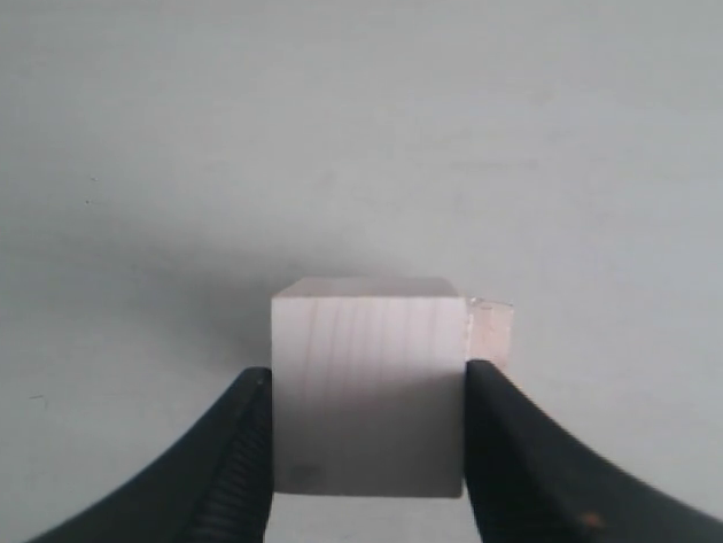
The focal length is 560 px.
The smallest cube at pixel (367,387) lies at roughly 11.1cm from the camera.
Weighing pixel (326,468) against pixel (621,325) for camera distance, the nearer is pixel (326,468).
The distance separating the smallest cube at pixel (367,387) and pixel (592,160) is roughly 28.3cm.
